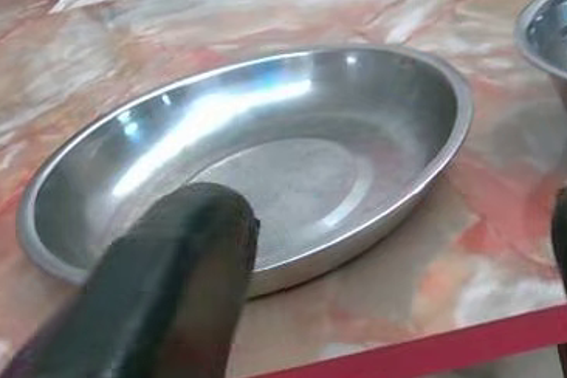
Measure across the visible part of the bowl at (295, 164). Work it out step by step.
True size: about 17.9 cm
Edges: (23, 246), (471, 112)
Apparent size = sqrt((471 - 23)^2 + (246 - 112)^2) = 468 px
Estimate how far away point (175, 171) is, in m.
0.311
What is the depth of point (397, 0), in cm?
47.7
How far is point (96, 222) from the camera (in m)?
0.279
